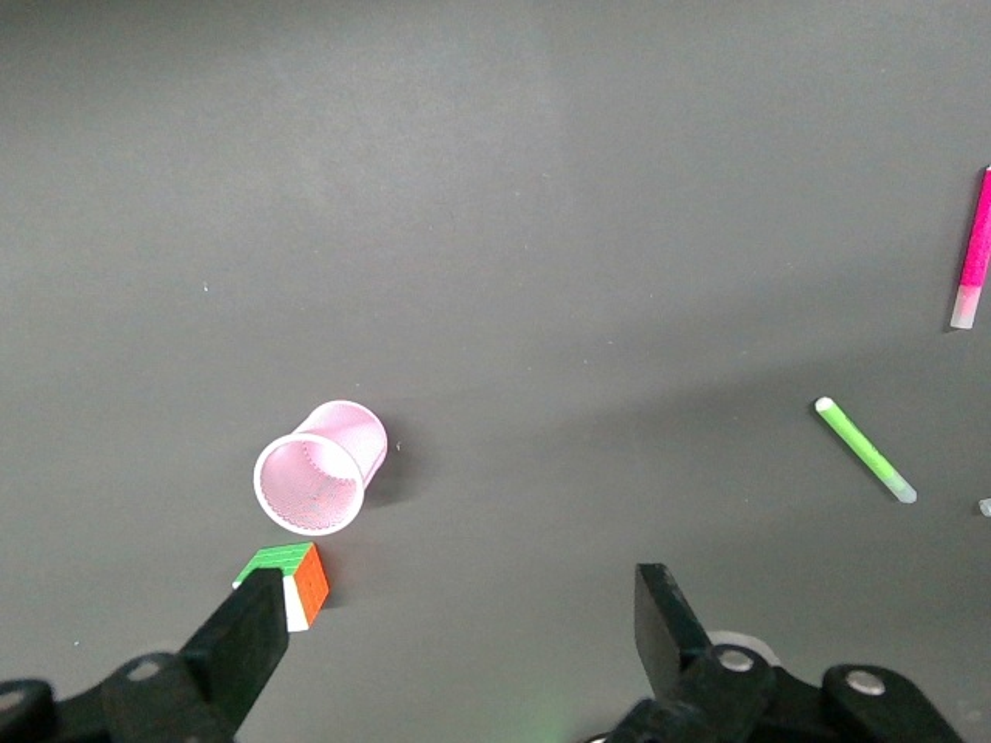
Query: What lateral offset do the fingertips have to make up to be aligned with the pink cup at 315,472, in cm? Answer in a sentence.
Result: Measured left/right from the fingertips, the pink cup at 315,472 sits 15.8 centimetres to the left.
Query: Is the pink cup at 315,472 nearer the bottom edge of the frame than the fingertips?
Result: No.
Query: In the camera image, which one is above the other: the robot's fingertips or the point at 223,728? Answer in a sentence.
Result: In the camera image, the robot's fingertips are above the point at 223,728.
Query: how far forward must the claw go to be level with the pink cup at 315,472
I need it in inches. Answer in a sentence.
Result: The approach-axis offset between the TCP and the pink cup at 315,472 is 14.7 inches.
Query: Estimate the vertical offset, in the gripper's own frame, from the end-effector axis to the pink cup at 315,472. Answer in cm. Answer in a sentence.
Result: In the gripper frame, the vertical correction needed to align with the pink cup at 315,472 is 5.7 centimetres down.
